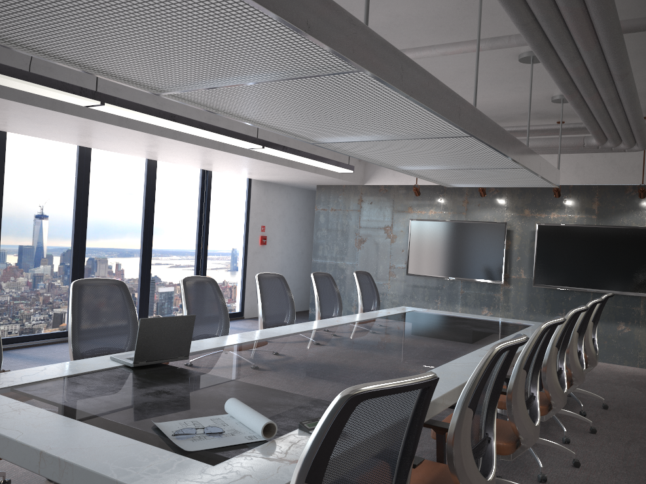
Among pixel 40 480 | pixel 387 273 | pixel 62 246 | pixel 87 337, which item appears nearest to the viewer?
pixel 40 480

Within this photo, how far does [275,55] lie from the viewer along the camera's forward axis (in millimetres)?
2539

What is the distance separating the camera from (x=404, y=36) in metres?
5.11

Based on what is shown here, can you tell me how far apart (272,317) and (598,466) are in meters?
2.95

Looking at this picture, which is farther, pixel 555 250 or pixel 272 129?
pixel 555 250

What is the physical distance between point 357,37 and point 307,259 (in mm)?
9879

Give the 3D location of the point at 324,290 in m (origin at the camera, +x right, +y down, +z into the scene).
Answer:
(0.01, 0.51, 6.22)

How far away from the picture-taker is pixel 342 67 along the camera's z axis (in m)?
2.66

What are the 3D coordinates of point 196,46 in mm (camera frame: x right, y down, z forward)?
(-539, -837, 2478)

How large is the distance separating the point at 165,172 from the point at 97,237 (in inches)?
60.5

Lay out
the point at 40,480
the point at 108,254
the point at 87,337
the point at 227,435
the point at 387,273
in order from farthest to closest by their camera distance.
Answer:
the point at 387,273 → the point at 108,254 → the point at 87,337 → the point at 40,480 → the point at 227,435

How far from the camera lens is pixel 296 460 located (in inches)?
79.3

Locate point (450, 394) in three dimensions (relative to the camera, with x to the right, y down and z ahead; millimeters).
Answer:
(684, 816, 3110)

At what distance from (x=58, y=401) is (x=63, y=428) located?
14.7 inches

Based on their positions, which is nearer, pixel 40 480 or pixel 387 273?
pixel 40 480

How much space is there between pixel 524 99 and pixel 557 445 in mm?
4288

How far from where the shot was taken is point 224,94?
3.31m

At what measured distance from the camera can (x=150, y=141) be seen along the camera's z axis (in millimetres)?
6718

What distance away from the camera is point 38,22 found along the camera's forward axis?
2304mm

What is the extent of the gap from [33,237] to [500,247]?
6554 mm

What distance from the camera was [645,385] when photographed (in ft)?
22.7

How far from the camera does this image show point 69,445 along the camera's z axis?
204 centimetres
